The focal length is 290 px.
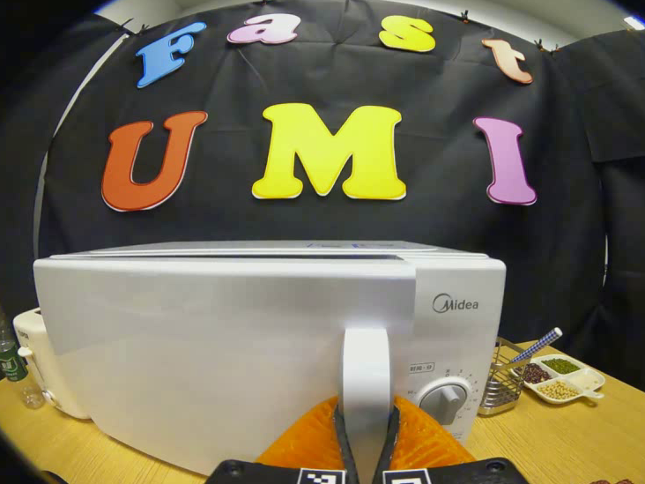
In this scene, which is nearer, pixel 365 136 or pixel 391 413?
pixel 391 413

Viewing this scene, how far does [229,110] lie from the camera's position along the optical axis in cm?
59.1

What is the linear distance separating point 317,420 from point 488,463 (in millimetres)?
77

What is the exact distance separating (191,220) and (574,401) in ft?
2.592

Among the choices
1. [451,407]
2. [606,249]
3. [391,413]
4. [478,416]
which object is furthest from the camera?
[606,249]

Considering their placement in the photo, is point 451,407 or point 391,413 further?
point 451,407

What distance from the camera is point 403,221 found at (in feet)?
1.890

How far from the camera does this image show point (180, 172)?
57.0cm

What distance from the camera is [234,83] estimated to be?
59.5 centimetres

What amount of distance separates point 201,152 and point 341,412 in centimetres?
64.2

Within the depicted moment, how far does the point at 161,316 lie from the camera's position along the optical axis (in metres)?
0.134

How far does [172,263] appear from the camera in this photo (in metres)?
0.136

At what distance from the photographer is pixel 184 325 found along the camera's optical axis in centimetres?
13.3

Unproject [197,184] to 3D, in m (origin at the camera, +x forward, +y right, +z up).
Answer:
(0.574, -0.279, 0.149)

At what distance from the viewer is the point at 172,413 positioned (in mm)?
135

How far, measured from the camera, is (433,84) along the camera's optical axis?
59.7 cm

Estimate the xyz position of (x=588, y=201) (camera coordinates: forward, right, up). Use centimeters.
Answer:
(53.6, 74.8, 17.0)

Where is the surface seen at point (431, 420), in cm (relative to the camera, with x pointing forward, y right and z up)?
(9.5, 4.6, -9.0)

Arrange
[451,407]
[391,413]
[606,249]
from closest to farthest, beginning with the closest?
[391,413]
[451,407]
[606,249]

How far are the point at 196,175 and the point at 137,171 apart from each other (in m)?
0.175

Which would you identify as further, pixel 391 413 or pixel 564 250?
pixel 564 250

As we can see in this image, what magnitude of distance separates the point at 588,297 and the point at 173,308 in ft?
3.066

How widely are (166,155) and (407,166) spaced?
1.836 ft
